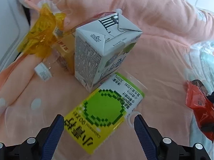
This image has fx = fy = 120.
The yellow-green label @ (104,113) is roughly 5 cm across.
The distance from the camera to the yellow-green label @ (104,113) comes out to 13 cm.
